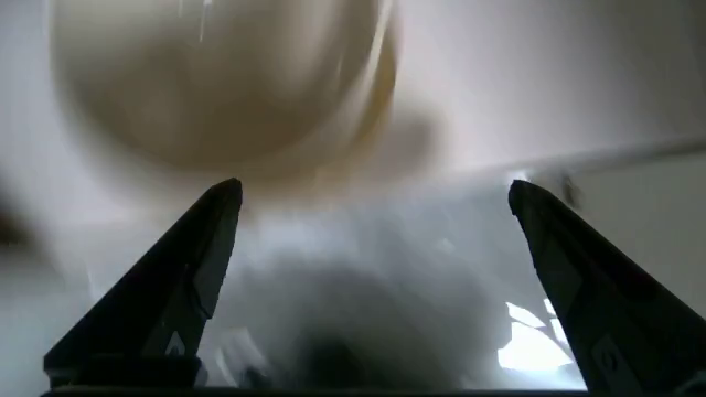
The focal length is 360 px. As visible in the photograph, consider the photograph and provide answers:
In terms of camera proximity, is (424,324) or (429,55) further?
(424,324)

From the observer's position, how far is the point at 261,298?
0.674 m

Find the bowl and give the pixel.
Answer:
[221,89]

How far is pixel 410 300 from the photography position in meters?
0.630

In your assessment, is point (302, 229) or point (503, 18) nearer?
point (503, 18)

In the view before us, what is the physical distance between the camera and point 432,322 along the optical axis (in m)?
0.625

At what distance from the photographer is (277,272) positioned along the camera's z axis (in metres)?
0.668

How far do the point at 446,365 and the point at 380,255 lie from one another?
223 mm

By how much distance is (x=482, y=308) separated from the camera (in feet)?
1.998

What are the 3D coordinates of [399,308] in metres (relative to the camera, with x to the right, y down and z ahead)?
(0.086, 0.196, 0.634)

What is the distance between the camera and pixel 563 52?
0.185 m

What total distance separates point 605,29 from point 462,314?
524mm

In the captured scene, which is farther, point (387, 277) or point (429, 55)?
point (387, 277)

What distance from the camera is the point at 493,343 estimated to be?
0.608 meters

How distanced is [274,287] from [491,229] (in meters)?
0.401

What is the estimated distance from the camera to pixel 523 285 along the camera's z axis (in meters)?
0.595

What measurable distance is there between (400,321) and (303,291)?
0.599 feet

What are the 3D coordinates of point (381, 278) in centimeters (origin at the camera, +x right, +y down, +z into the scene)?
(5.3, 14.4, 63.8)
